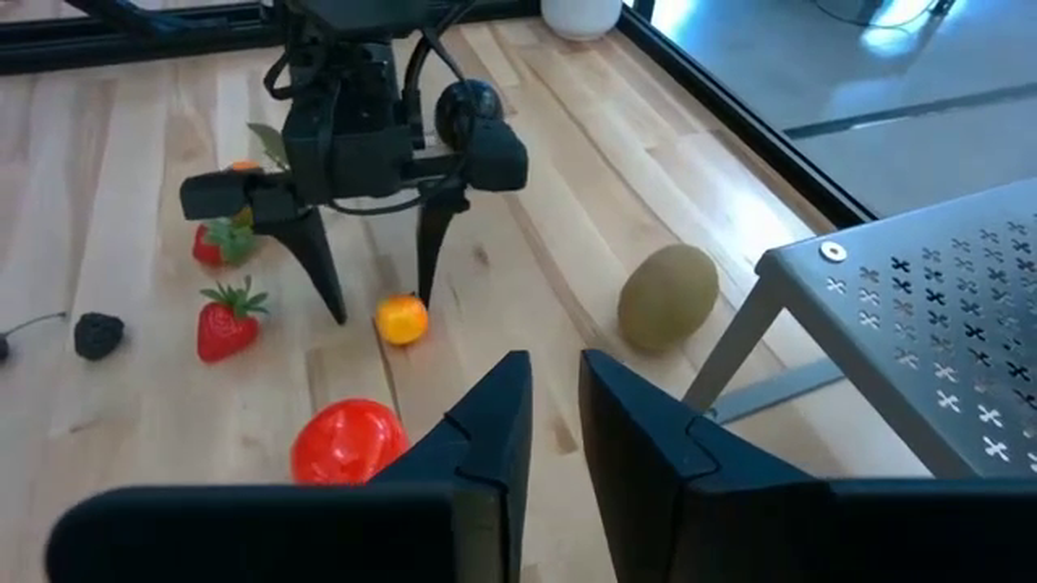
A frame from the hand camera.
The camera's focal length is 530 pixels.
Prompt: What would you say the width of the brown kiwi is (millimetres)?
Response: About 49 millimeters.

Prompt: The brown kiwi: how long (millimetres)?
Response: I'd say 70 millimeters.

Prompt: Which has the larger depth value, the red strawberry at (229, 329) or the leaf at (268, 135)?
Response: The leaf is deeper.

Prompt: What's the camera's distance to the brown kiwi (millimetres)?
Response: Around 305 millimeters.

